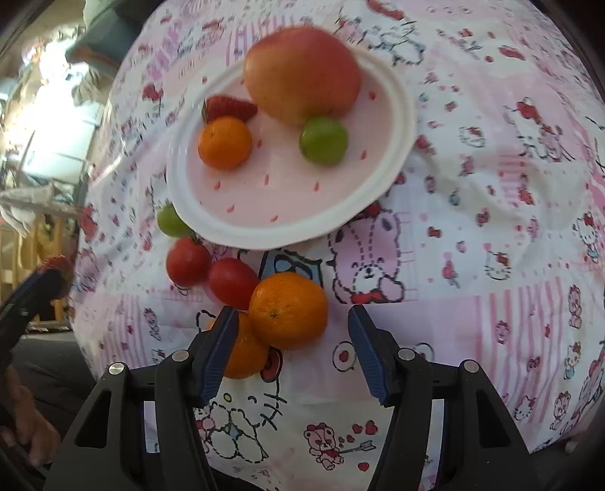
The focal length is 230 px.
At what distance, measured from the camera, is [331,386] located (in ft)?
0.402

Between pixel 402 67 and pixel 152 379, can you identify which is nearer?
pixel 152 379

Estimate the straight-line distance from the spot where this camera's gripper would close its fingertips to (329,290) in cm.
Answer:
2.5

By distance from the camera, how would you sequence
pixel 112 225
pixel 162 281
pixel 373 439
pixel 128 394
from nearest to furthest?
1. pixel 128 394
2. pixel 373 439
3. pixel 162 281
4. pixel 112 225

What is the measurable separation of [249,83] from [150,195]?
15.2 cm

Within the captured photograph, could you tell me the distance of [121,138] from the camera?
24.5 cm

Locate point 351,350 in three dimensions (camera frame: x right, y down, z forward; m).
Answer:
(0.033, 0.057, 0.123)

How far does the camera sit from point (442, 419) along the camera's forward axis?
0.288ft

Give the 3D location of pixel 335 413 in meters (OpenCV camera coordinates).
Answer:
(0.026, 0.102, 0.118)

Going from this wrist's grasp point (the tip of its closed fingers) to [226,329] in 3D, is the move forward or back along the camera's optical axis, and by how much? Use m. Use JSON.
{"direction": "back", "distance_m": 0.036}

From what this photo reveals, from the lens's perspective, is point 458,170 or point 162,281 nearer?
point 458,170

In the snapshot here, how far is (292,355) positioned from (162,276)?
4.73 inches

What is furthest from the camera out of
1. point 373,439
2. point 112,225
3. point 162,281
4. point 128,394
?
point 112,225

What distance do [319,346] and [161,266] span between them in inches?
5.56

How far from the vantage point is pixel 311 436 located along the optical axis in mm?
123

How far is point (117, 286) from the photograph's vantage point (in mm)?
201

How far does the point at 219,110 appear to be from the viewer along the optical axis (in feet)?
0.519

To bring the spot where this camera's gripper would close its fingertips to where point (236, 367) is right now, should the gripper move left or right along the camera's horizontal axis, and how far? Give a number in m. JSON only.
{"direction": "left", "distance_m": 0.034}

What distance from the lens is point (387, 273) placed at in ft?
0.402

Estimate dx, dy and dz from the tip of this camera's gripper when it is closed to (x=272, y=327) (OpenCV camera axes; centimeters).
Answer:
(-1.2, 0.2, -1.8)

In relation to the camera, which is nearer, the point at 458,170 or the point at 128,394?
the point at 128,394

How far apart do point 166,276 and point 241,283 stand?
7.8 cm

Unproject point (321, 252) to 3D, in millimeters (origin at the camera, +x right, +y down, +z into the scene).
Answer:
(17, 1, 139)

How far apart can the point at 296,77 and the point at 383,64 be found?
0.248ft

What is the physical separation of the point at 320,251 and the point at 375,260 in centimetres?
3.3

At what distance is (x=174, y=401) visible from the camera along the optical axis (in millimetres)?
52

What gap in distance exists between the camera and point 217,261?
13.7 centimetres
